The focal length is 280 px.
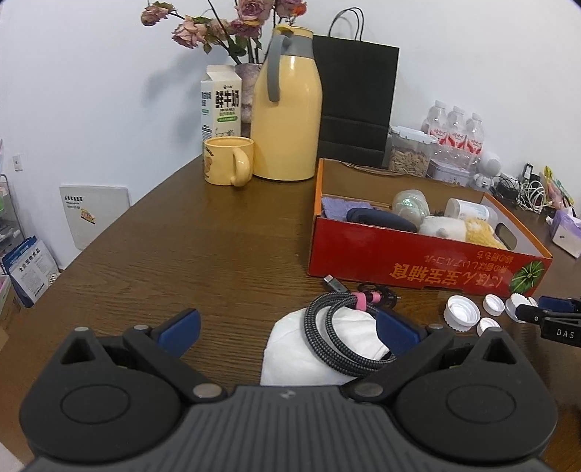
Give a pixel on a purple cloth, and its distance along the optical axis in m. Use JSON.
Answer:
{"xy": [337, 206], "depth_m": 0.423}

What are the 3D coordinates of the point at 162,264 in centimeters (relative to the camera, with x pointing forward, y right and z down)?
(28.6, -14.4, 3.2)

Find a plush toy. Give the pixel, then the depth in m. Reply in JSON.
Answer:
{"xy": [461, 228], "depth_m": 0.319}

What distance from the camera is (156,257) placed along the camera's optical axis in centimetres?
29.5

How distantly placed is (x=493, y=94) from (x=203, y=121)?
824 mm

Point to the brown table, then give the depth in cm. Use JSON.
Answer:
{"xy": [202, 254], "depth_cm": 30.9}

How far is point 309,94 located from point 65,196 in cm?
108.9

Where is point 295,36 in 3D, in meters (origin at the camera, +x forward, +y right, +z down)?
(0.412, 0.010, -0.369)

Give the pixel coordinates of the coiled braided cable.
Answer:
[341, 330]

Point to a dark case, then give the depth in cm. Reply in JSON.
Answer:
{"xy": [383, 219], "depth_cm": 28.3}

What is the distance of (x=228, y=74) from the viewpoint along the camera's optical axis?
52.4cm

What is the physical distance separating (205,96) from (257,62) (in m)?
0.14

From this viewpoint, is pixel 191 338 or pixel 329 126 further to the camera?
pixel 329 126

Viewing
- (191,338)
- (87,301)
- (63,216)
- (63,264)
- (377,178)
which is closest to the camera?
(191,338)

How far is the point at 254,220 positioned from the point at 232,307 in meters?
0.17

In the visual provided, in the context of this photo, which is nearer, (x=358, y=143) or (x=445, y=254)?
(x=445, y=254)

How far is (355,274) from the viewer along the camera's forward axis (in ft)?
0.91

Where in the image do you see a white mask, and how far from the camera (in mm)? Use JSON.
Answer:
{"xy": [291, 352], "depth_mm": 188}

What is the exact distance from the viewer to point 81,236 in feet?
3.22

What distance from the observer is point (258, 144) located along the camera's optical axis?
1.673ft

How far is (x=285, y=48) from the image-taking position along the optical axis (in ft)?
1.38

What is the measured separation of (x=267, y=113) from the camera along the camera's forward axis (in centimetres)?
47.1

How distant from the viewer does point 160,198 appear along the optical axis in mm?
432
